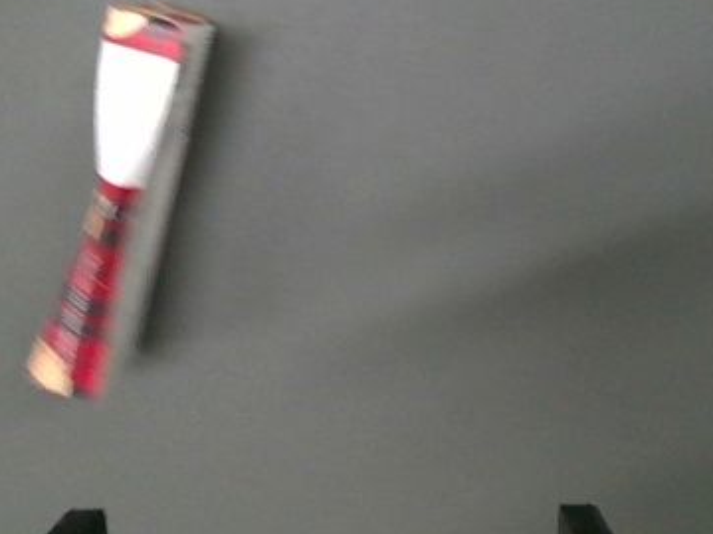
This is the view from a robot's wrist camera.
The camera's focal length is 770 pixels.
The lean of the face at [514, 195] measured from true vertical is 90°.
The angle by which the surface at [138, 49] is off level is 1°.
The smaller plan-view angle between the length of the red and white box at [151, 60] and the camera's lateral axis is 70°.
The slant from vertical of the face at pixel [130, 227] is 19°.
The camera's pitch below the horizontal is 72°.
